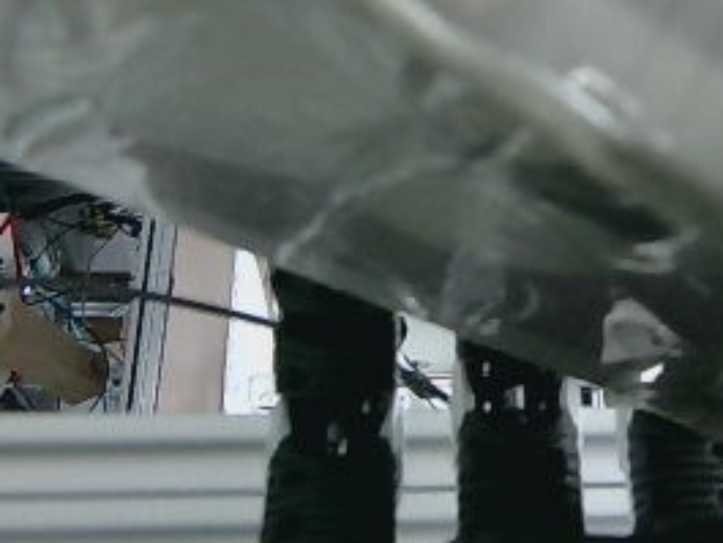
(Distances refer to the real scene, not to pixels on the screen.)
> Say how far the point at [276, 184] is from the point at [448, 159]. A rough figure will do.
Looks like 4 cm.
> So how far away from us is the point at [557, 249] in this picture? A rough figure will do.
The point at [557, 249] sits about 15 cm away.
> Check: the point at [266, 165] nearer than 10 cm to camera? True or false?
false
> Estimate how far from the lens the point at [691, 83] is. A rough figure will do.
Roughly 16 cm.
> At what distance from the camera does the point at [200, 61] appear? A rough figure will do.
It's roughly 18 cm from the lens.
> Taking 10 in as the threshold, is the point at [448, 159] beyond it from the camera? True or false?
false
